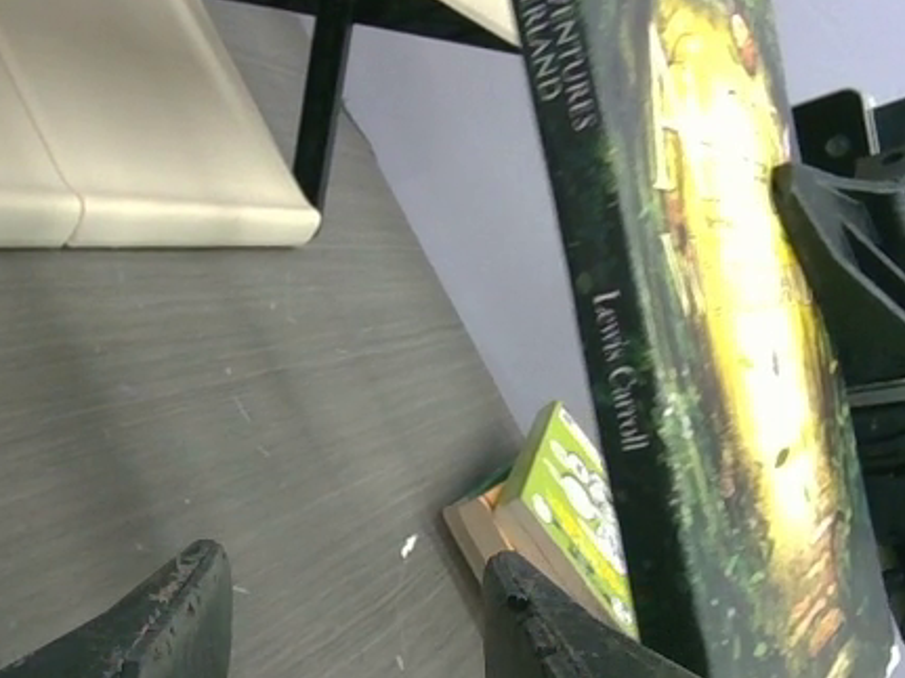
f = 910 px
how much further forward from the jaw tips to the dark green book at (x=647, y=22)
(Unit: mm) 96
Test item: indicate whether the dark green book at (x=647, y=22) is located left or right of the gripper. right
